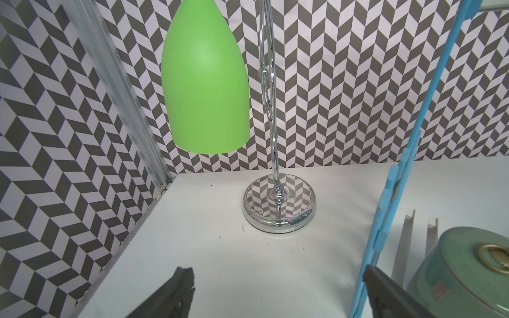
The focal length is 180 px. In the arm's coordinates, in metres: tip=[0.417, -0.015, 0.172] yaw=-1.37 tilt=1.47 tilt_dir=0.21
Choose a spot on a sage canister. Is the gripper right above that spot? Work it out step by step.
Sage canister: at (468, 269)
Going straight down, the gripper lands: below the picture
Gap right in the picture ≈ 0.166 m
Gap up in the picture ≈ 0.032 m
Picture right, in the arm's axes = (cos(yaw), sin(yaw)) = (cos(-1.37), sin(-1.37)) = (0.199, -0.980)
Picture up, in the arm's axes = (-sin(yaw), cos(yaw)) = (0.980, 0.199)
Move = gap right * picture right + gap up * picture up = 0.166 * (0.199, -0.980) + 0.032 * (0.980, 0.199) = (0.064, -0.156) m
Goal = tip + move = (0.417, -0.015) + (0.064, -0.156) = (0.481, -0.171) m
Length of the move = sqrt(0.064^2 + (-0.156)^2) = 0.169 m
Lined up (within 0.02 m)? 0.169 >= 0.02, so no
